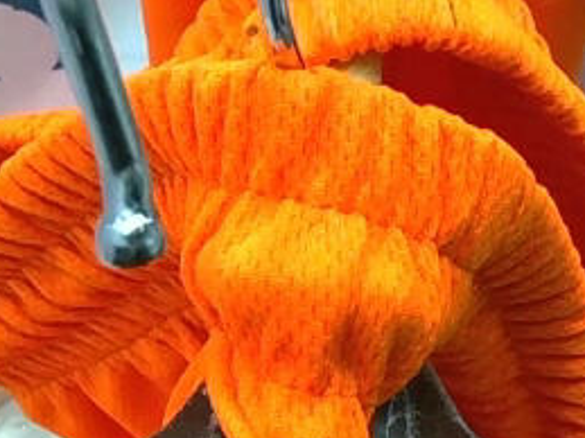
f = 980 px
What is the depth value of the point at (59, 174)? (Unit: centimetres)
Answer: The point at (59, 174) sits about 13.4 cm away.
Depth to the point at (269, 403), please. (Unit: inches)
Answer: 4.1 in or so.
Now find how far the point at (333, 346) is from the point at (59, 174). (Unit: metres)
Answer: 0.051 m
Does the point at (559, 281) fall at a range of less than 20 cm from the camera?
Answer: Yes
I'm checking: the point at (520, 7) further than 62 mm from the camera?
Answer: Yes
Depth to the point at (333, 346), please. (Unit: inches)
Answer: 4.1 in.
